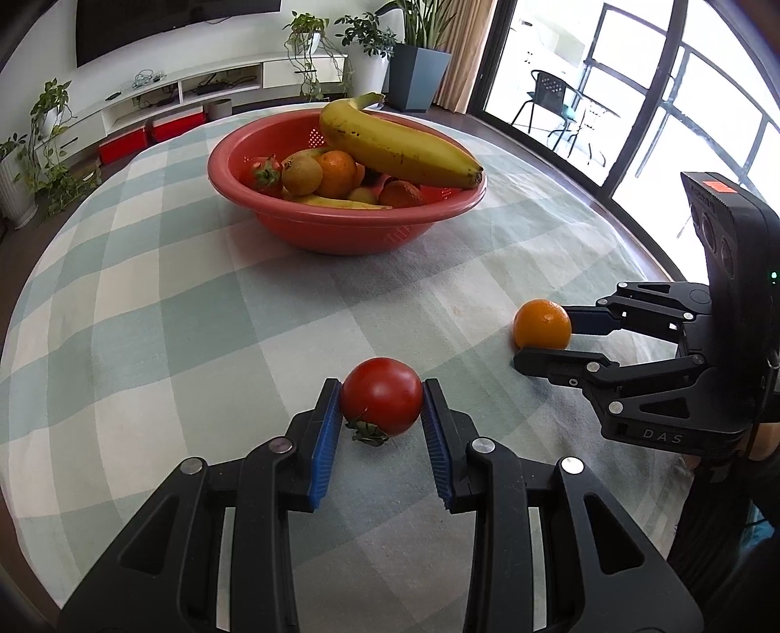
If both were the same real size, which would look bigger in the photo: the tomato @ x=383, y=390 or the orange @ x=542, y=324?
Answer: The tomato
If the orange @ x=542, y=324 is nudged a bit to the left in the camera view, does the horizontal gap between it and the tomato @ x=383, y=390 shrink?
Answer: Yes
